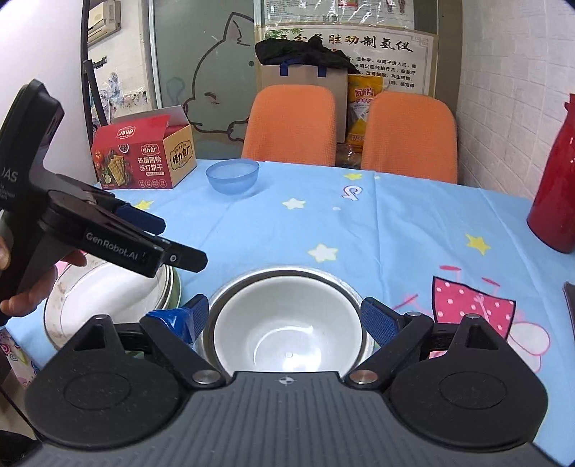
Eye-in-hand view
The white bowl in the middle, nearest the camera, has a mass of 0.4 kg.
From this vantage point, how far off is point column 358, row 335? 7.6 inches
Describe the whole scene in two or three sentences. A table with a light blue cover printed with stars and pink shapes fills most of the view, with white bowls near the black gripper and a small blue bowl and a red box farther back. Two orange chairs stand at the far side. Behind them are a cardboard box with something dark on top, a yellow packet and a poster with writing on it.
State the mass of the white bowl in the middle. The white bowl in the middle has a mass of 0.4 kg.
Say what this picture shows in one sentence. Black grippers are over a table with a light blue patterned cover, which holds white bowls, a small blue bowl and a red cardboard box.
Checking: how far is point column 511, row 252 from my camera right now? 12.6 inches
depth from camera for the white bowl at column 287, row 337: 9.4 inches
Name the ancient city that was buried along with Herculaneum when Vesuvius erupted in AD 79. Pompeii
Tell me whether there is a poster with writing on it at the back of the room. Yes, there is.
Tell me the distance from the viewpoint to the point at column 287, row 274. 9.9 inches
